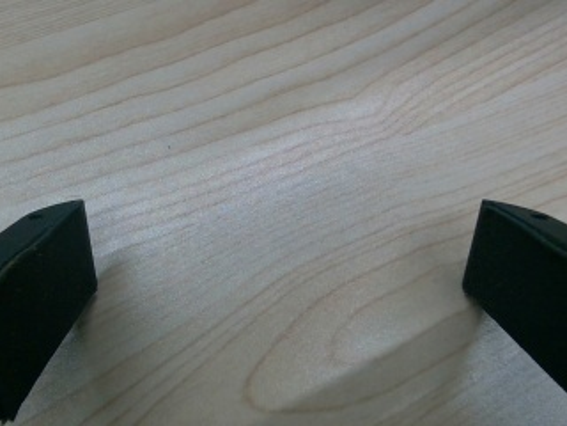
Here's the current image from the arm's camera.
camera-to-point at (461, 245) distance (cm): 11.4
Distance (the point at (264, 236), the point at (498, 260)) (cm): 5.6
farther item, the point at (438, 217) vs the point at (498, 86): point at (498, 86)
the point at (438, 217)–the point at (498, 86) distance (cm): 6.2
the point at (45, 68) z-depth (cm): 12.9
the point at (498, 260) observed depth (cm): 8.4
